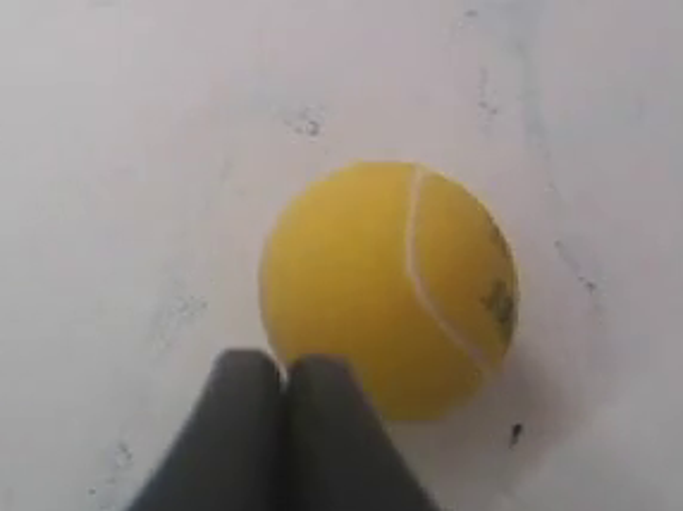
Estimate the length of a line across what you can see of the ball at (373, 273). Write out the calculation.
True size ≈ 5.9 cm
Edges: (278, 222), (509, 347)
Size in pixels = √((509 - 278)² + (347 - 222)²) = 263 px
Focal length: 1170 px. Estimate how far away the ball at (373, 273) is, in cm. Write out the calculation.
Distance from the camera = focal length × true size / size in pixels = 1170 × 5.9 / 263 = 26.2 cm
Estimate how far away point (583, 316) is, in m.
0.302
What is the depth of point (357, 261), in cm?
25.4
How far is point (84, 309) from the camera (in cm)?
30.5
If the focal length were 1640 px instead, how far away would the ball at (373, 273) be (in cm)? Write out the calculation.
Distance from the camera = focal length × true size / size in pixels = 1640 × 5.9 / 263 = 36.8 cm
